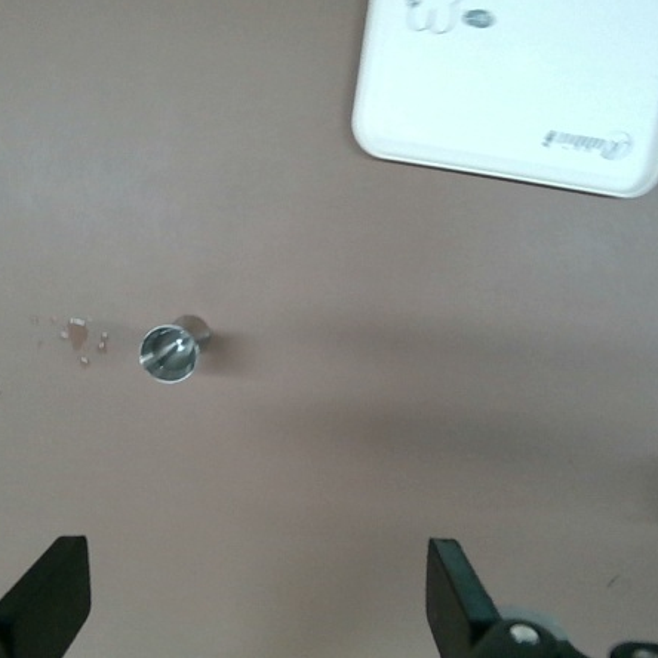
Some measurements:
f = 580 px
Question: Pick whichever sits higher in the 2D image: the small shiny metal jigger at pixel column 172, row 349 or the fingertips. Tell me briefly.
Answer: The small shiny metal jigger at pixel column 172, row 349 is higher in the 2D image.

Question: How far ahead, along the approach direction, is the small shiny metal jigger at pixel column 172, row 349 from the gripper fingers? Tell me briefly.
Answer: Roughly 31.4 centimeters ahead of the tips.

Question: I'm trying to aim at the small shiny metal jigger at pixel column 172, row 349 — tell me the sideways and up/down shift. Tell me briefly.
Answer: About 9.0 centimeters to the left and 4.1 centimeters up.

